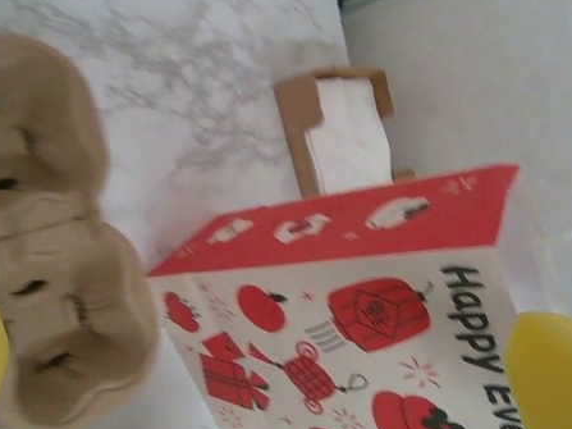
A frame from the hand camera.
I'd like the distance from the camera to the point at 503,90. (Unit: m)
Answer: The point at 503,90 has a depth from the camera of 0.700 m.
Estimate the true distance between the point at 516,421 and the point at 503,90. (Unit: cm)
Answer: The point at 503,90 lies at a distance from the point at 516,421 of about 54.6 cm.
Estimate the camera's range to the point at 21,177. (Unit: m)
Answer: The depth of the point at 21,177 is 0.290 m.
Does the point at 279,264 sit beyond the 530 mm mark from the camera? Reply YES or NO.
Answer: NO
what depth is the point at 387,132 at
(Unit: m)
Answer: The point at 387,132 appears at a camera distance of 0.802 m.
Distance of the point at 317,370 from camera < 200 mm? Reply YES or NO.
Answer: NO
